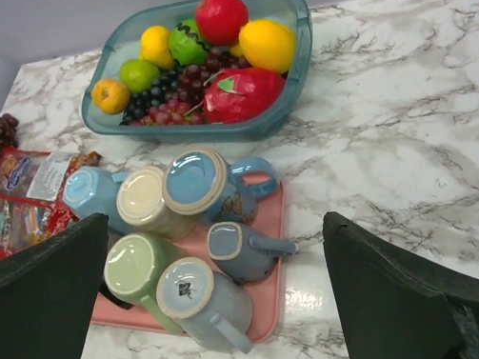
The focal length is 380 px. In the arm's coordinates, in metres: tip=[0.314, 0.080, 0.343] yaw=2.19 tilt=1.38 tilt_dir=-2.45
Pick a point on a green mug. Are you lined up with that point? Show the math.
Green mug: pixel (138, 257)
Where the gripper would land, going straight down: (337, 318)
Offset right in the image ≈ -0.207 m
Offset up in the image ≈ 0.069 m
Image right, in the arm's axes = (cos(yaw), sin(yaw)) = (cos(2.19), sin(2.19)) = (-0.580, 0.814)
Image up, in the arm's axes = (-sin(yaw), cos(yaw)) = (-0.814, -0.580)
Move = offset right × image right + offset up × image up = -0.207 × (-0.580, 0.814) + 0.069 × (-0.814, -0.580) = (0.064, -0.209) m
Goal = tip + move = (0.314, 0.080) + (0.064, -0.209) = (0.378, -0.129) m
Length of the move = √(0.064² + (-0.209)²) = 0.219 m
Lined up (within 0.02 m)? 0.219 ≥ 0.02, so no
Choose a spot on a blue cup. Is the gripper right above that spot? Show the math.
Blue cup: pixel (206, 188)
Where the gripper would land, going straight down: (337, 318)
Offset right in the image ≈ -0.106 m
Offset up in the image ≈ 0.128 m
Image right, in the arm's axes = (cos(yaw), sin(yaw)) = (cos(2.19), sin(2.19)) = (-0.580, 0.814)
Image up, in the arm's axes = (-sin(yaw), cos(yaw)) = (-0.814, -0.580)
Move = offset right × image right + offset up × image up = -0.106 × (-0.580, 0.814) + 0.128 × (-0.814, -0.580) = (-0.043, -0.161) m
Goal = tip + move = (0.314, 0.080) + (-0.043, -0.161) = (0.271, -0.081) m
Length of the move = √((-0.043)² + (-0.161)²) = 0.167 m
Lined up (within 0.02 m)? 0.167 ≥ 0.02, so no
